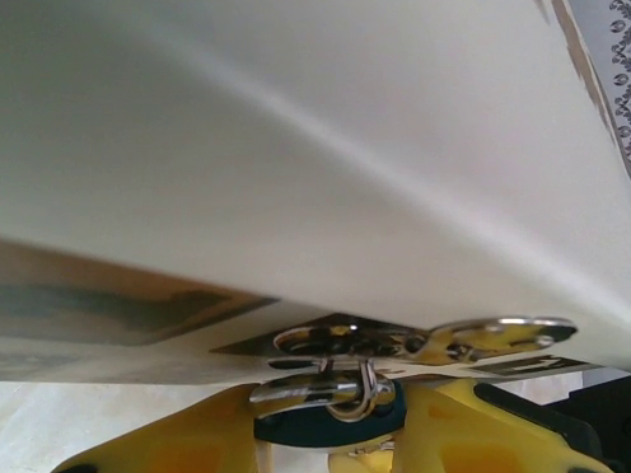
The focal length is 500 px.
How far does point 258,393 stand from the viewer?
0.08m

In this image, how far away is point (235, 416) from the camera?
7.9cm

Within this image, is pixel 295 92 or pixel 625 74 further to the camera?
pixel 625 74

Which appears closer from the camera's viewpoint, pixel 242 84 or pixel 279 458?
pixel 242 84

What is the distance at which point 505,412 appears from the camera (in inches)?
5.29

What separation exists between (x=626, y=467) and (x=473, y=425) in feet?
0.34

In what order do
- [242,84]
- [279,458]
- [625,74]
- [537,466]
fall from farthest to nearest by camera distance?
[625,74], [279,458], [537,466], [242,84]

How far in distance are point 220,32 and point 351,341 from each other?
0.155ft

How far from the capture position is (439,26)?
0.05m

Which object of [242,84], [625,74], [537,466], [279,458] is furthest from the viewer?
[625,74]

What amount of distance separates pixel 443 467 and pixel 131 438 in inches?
1.71

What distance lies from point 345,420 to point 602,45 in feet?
2.08

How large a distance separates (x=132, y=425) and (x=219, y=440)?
0.309 ft

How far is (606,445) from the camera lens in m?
0.15

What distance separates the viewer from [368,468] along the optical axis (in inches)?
4.62

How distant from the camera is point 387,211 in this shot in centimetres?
4.4

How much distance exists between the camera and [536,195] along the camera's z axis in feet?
0.19

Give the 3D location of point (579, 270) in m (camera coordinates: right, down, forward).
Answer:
(0.034, 0.004, 0.063)

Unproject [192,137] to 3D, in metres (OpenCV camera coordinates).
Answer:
(-0.009, -0.007, 0.035)

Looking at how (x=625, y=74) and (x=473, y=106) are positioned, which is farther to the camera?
(x=625, y=74)

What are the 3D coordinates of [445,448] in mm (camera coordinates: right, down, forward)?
(18, 30, 69)

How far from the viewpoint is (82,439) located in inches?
5.52

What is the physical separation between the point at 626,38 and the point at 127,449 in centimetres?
65.7
